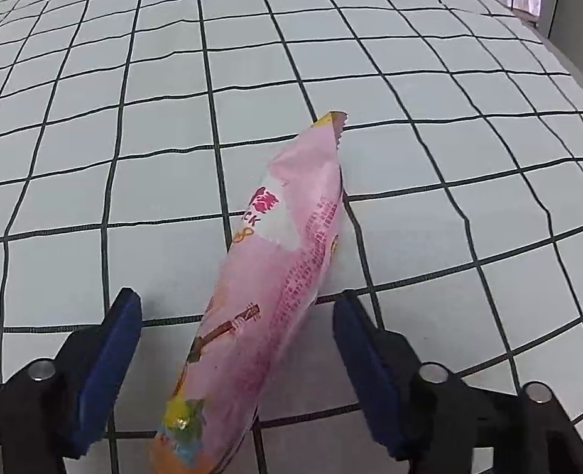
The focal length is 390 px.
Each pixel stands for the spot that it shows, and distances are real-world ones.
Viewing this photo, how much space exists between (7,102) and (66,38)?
7.1cm

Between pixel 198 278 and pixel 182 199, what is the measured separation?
35mm

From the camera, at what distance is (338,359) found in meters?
0.123

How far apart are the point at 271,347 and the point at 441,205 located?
0.321ft

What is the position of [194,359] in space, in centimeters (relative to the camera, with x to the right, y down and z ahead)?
(-2.2, 2.9, 8.5)

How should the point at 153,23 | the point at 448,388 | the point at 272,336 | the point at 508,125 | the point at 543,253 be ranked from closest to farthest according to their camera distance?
the point at 448,388 → the point at 272,336 → the point at 543,253 → the point at 508,125 → the point at 153,23

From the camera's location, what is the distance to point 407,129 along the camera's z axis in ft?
0.573

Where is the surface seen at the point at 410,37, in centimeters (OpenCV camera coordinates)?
(8.2, -12.6, 21.9)

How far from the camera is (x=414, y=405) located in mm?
74

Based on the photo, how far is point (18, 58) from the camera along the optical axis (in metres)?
0.202

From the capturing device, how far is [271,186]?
0.391ft

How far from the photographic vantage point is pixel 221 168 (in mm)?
158

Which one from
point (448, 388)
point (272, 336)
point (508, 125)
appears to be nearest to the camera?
point (448, 388)

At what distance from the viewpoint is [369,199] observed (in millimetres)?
154

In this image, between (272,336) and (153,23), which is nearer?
(272,336)

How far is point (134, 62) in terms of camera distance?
0.194 meters

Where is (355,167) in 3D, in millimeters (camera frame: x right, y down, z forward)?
(28, -29, 162)

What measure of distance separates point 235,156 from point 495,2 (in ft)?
0.959

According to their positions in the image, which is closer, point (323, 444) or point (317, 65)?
point (323, 444)

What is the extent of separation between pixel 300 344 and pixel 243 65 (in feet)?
0.488

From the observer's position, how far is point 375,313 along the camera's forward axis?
131 millimetres

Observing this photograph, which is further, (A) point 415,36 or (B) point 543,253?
(A) point 415,36

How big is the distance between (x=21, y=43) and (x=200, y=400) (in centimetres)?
29.0
